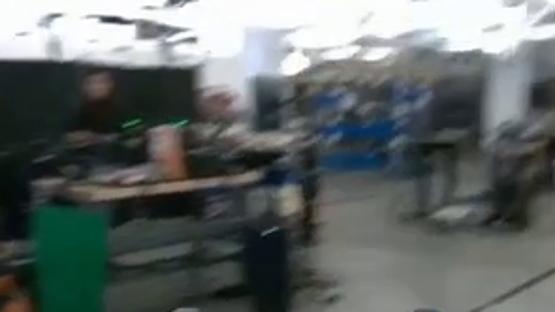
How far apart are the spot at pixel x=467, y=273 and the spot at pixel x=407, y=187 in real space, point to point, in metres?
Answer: 1.18 m
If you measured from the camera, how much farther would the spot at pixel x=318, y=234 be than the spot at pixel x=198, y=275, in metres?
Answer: 1.27 m
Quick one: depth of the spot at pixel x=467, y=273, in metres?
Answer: 4.36 m
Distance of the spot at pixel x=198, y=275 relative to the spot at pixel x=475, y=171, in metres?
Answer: 2.68 m
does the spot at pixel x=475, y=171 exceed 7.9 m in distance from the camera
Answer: no
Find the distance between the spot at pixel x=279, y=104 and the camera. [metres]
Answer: 5.12 m
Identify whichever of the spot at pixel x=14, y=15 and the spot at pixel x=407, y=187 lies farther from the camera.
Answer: the spot at pixel x=407, y=187
